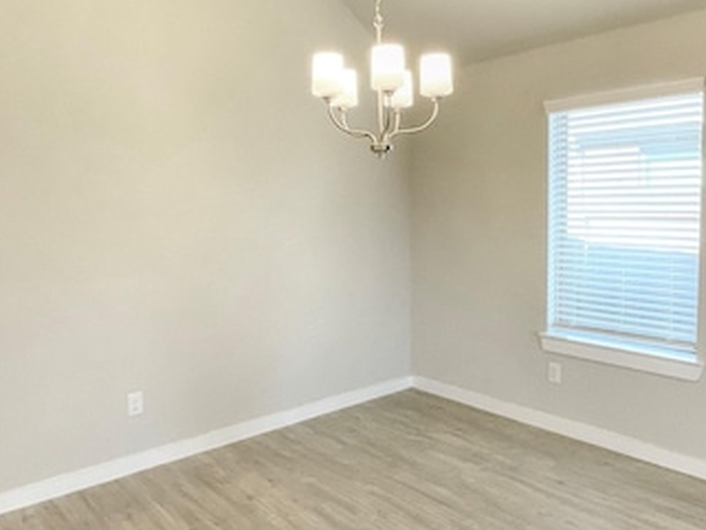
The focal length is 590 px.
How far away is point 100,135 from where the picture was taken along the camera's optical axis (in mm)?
3189

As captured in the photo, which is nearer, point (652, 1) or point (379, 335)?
point (652, 1)

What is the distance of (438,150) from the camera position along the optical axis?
174 inches

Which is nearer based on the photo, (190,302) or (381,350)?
(190,302)

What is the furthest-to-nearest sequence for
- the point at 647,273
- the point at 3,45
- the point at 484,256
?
the point at 484,256 → the point at 647,273 → the point at 3,45

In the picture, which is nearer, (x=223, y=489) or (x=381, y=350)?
(x=223, y=489)

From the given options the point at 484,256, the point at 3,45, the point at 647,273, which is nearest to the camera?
the point at 3,45

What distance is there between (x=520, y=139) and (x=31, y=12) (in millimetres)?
2916

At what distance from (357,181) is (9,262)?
7.44ft

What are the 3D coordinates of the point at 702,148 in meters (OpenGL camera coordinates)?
(1.85, 0.62, -3.03)

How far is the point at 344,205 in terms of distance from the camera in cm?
427

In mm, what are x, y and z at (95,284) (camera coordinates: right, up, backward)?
(-1367, -94, -3231)

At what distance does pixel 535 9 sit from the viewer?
3379 mm

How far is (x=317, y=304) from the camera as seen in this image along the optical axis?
13.8 feet

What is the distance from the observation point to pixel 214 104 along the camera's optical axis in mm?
3590

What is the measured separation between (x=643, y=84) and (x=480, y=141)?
1182 millimetres

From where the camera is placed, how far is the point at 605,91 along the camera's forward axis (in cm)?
340

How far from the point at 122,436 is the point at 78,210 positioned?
1277 mm

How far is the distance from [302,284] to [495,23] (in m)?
2.12

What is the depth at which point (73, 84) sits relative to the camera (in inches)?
122

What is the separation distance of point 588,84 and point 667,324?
148 centimetres

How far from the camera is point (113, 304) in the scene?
10.8ft

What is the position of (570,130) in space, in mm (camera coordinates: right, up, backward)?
(1388, 861, -3674)
